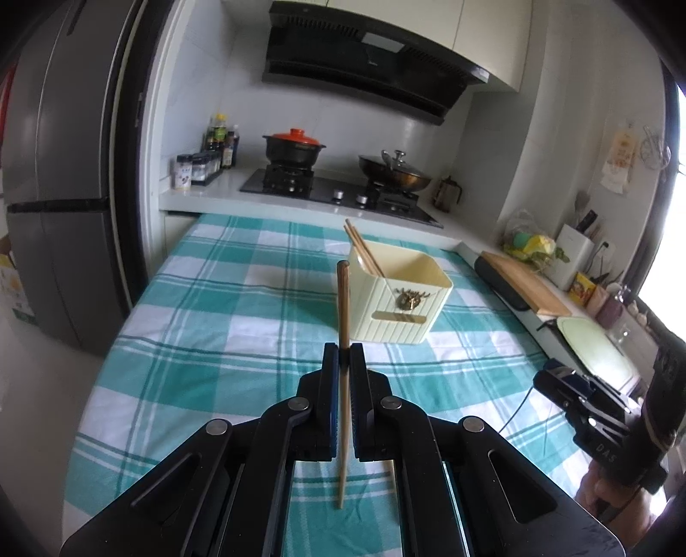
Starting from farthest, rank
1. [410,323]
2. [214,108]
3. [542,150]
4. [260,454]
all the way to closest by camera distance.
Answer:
[214,108] > [542,150] > [410,323] > [260,454]

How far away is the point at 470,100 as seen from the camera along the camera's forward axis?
3.529 feet

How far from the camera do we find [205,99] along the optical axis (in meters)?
0.75

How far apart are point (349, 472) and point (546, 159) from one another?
1.31 m

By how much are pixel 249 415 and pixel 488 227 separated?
3.744 feet

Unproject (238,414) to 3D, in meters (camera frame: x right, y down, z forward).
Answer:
(-0.120, 0.154, 0.268)

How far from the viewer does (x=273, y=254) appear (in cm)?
59.8

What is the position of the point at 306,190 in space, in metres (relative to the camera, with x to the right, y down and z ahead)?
(-0.123, -0.341, 0.919)

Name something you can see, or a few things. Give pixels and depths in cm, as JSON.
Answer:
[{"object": "checked tablecloth", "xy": [206, 326], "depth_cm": 36.7}, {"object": "wooden chopstick", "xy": [343, 308], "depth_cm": 14.4}]

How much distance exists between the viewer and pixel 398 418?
0.07 metres

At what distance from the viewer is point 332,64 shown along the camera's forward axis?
82.4cm

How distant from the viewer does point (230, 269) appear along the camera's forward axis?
50.9cm

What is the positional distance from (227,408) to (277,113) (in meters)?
1.22

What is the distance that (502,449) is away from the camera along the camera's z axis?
5.0cm

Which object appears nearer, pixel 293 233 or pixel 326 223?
pixel 293 233

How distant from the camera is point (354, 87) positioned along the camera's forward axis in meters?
0.93

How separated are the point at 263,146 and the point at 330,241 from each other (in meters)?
0.74

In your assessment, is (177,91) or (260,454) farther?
(177,91)
